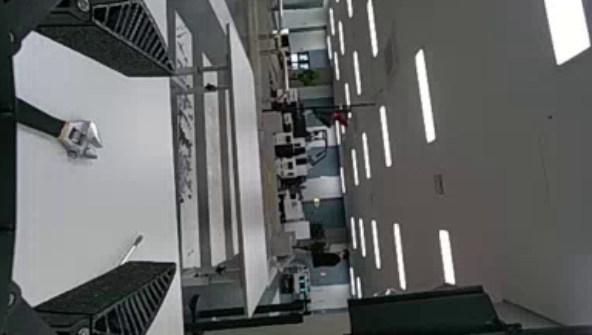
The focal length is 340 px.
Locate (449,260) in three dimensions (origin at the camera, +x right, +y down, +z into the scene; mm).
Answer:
(1916, 1157, 4165)

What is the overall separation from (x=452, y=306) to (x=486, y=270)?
1995 millimetres

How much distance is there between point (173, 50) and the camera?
2744mm

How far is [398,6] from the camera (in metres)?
5.405

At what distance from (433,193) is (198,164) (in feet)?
10.449

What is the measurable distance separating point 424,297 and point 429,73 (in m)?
3.475

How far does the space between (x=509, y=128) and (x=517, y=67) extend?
19.37 inches

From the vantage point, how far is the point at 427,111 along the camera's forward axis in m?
4.435

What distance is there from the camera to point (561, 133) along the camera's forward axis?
2.180 m

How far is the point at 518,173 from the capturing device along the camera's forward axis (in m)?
2.674

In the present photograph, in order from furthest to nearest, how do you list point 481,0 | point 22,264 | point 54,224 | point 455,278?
point 455,278, point 481,0, point 54,224, point 22,264

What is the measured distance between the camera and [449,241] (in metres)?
4.151

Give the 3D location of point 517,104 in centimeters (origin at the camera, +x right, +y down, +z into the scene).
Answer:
(175.2, -50.2, 262.9)

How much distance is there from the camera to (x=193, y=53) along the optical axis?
10.774ft

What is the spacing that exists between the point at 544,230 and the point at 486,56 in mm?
1585

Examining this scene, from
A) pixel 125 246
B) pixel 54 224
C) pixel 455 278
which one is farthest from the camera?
pixel 455 278

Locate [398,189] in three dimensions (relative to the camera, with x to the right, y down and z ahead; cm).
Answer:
(195.3, 41.1, 638.1)

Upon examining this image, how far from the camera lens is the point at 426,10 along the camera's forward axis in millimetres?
4318

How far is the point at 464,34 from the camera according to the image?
3.362 m

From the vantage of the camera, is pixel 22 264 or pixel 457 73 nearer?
pixel 22 264

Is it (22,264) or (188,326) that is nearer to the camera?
(22,264)

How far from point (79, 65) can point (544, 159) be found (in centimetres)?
282.9

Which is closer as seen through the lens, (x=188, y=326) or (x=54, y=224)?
(x=54, y=224)
